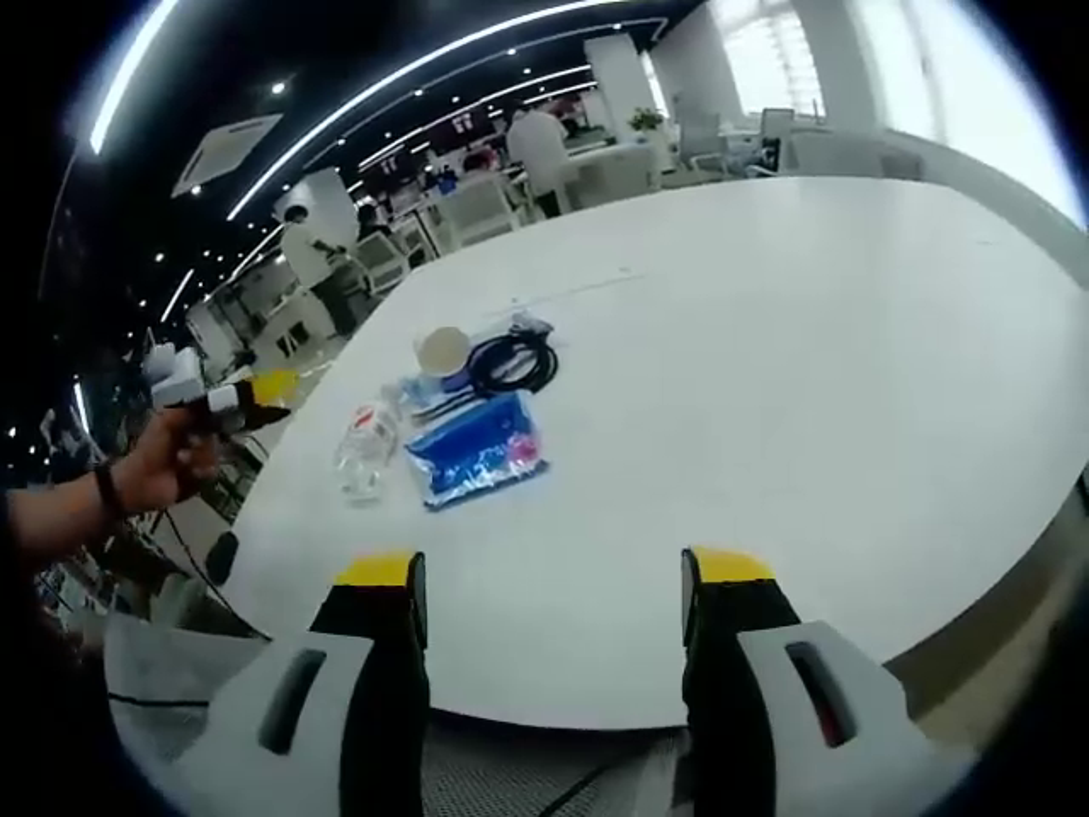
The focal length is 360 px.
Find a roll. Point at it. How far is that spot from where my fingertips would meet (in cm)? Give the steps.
Where the fingertips would meet: at (580, 550), depth ≈ 12.8 cm
Roll: at (446, 354), depth ≈ 45.8 cm
Ahead = object depth − fingertip depth = 45.8 − 12.8 = 33.0 cm
Right of the fingertips ≈ -14.8 cm
Down from the fingertips ≈ -11.9 cm
Distance = √(ahead² + right² + down²) = √(33.0² + (-14.8)² + (-11.9)²) = 38.1 cm
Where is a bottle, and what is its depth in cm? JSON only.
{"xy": [364, 446], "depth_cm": 38.6}
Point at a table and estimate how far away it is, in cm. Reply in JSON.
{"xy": [817, 341], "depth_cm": 31.1}
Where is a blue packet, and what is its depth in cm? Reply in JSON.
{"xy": [478, 451], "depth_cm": 34.2}
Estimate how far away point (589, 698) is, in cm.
16.8
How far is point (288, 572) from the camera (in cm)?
31.8
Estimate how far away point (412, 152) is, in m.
2.74
